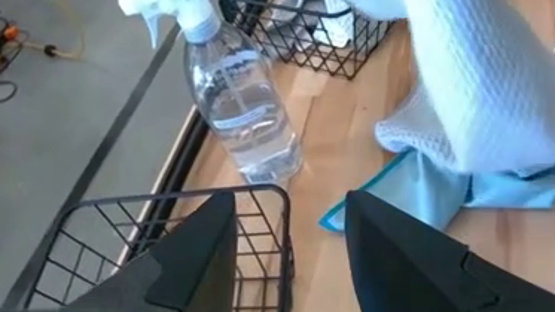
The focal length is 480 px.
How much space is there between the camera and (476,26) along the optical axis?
1.043ft

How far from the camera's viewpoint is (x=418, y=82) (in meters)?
0.568

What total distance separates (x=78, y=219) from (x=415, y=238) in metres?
1.865

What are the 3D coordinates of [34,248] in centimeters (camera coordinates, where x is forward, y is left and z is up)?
(174.9, 90.0, -34.4)

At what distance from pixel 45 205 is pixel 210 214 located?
6.570 ft

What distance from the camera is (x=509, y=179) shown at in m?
0.434

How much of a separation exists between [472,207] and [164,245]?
0.423m

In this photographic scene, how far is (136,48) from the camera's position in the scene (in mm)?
2334

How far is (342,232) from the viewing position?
0.485 meters

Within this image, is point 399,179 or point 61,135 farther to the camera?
point 61,135

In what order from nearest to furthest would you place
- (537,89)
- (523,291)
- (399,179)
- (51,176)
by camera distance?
(523,291)
(537,89)
(399,179)
(51,176)

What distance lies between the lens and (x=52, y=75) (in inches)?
94.98

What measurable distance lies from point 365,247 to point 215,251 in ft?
0.106

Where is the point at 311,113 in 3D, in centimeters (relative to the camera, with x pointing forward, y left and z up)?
(59.0, -4.1, 5.2)

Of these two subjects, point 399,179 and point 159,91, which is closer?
point 399,179

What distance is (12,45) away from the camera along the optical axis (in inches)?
107.84

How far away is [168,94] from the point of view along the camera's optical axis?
2046 mm

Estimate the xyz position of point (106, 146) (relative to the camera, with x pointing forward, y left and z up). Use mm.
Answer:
(1972, 716, 41)

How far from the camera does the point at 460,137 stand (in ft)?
1.166

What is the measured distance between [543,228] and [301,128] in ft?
0.879

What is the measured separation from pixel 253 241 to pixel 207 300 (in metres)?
0.442

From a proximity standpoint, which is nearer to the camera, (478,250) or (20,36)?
(478,250)

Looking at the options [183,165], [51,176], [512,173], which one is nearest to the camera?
[512,173]
